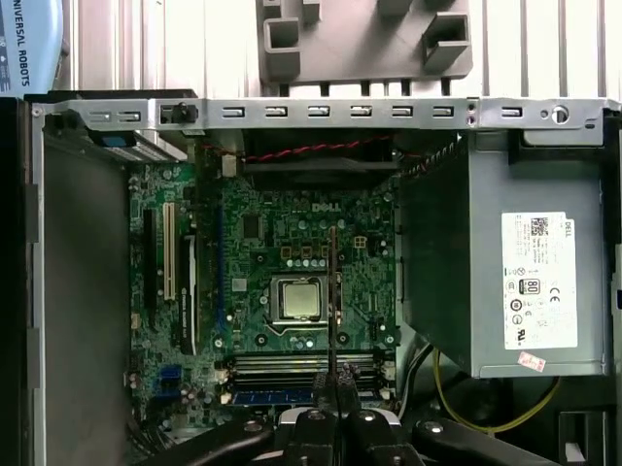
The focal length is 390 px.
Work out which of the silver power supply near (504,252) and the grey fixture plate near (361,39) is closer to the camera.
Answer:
The silver power supply
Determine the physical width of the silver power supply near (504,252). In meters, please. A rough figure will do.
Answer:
0.15 m
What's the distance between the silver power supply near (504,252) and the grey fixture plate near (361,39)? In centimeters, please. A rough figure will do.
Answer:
26 cm
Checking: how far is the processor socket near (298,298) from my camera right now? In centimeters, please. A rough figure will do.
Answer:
35 cm
